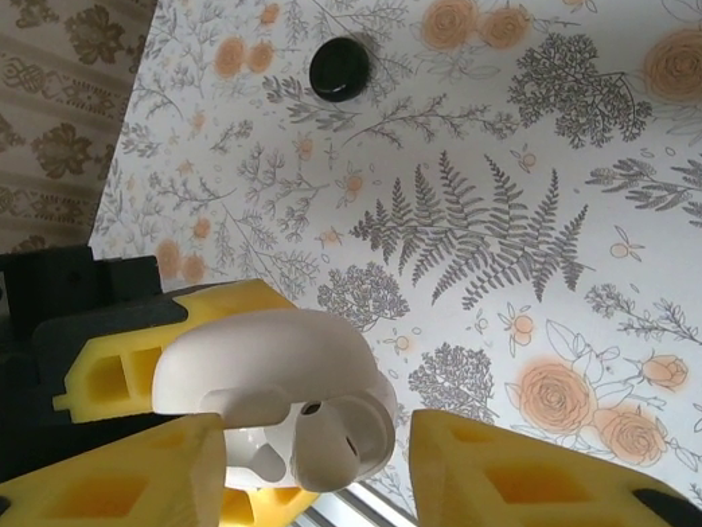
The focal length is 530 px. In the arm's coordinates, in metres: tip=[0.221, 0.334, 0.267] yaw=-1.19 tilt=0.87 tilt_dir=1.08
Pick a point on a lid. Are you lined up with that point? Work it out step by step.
Lid: pixel (266, 363)
Spot straight below the gripper: (590, 361)
Error right in the picture: about -0.022 m
Error up in the picture: about 0.011 m
Picture right, in the arm's axes = (cos(yaw), sin(yaw)) = (cos(-1.19), sin(-1.19)) = (0.372, -0.928)
Picture up, in the arm's axes = (-sin(yaw), cos(yaw)) = (0.928, 0.372)
Move = error right * picture right + error up * picture up = -0.022 * (0.372, -0.928) + 0.011 * (0.928, 0.372) = (0.002, 0.025) m
New position = tip + move = (0.221, 0.334) + (0.002, 0.025) = (0.223, 0.359) m
Length of the move = sqrt(0.002^2 + 0.025^2) = 0.025 m
Lined up (within 0.02 m)? 0.025 >= 0.02, so no
